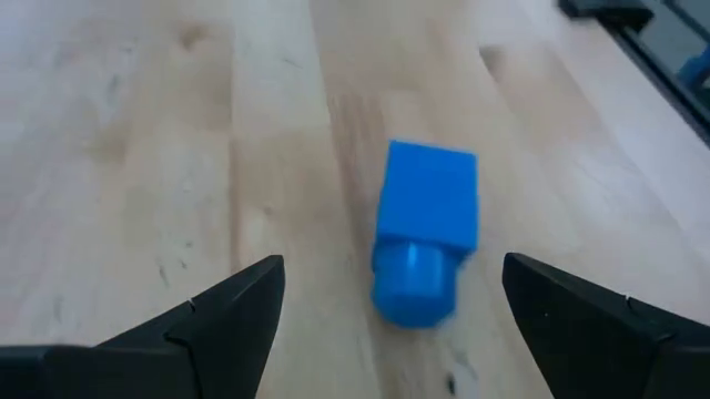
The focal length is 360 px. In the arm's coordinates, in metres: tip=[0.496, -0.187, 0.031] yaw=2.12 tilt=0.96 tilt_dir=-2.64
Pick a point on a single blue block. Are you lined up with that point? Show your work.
Single blue block: at (425, 234)
Spot straight below the gripper: (390, 267)
Offset right in the image ≈ 0.010 m
Offset up in the image ≈ 0.009 m
Image right, in the arm's axes = (cos(yaw), sin(yaw)) = (cos(2.12), sin(2.12)) = (-0.522, 0.853)
Image up, in the arm's axes = (-sin(yaw), cos(yaw)) = (-0.853, -0.522)
Move = offset right · image right + offset up · image up = 0.010 · (-0.522, 0.853) + 0.009 · (-0.853, -0.522) = (-0.013, 0.004) m
New position = tip + move = (0.496, -0.187) + (-0.013, 0.004) = (0.483, -0.183) m
Length of the move = √((-0.013)² + 0.004²) = 0.014 m
Lined up (within 0.02 m)? 0.014 < 0.02, so yes
